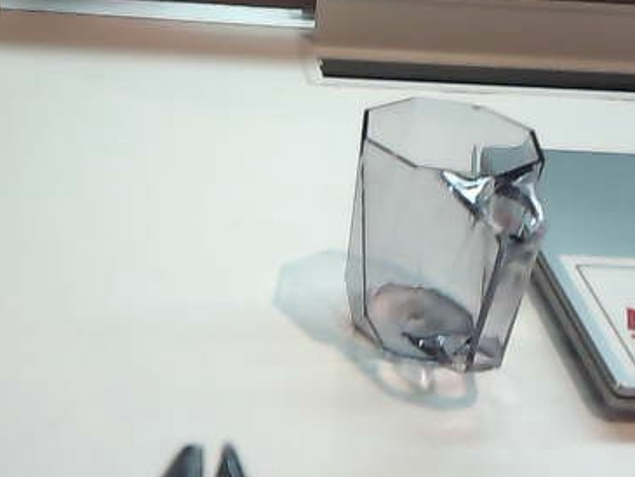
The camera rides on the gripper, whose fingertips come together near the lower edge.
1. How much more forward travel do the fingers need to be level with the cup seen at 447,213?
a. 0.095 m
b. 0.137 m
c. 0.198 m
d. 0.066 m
c.
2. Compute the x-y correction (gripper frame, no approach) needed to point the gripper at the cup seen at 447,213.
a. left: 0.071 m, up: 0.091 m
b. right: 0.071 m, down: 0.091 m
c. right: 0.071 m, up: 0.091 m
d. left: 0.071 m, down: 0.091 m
b.
